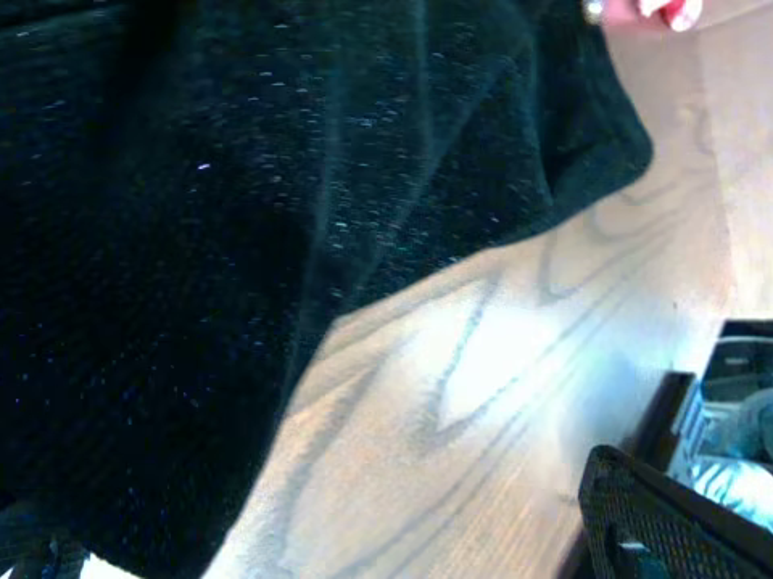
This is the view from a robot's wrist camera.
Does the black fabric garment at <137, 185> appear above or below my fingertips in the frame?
The black fabric garment at <137, 185> appears above the fingertips in the frame.
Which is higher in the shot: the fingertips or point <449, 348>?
Point <449, 348> is higher in the shot.
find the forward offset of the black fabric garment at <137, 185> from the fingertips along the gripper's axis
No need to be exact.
Looking down the gripper's axis, the fingertips are behind the black fabric garment at <137, 185> by 2 inches.
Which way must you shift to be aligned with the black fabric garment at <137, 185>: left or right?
For alignment with the black fabric garment at <137, 185>, the direction of travel is left.
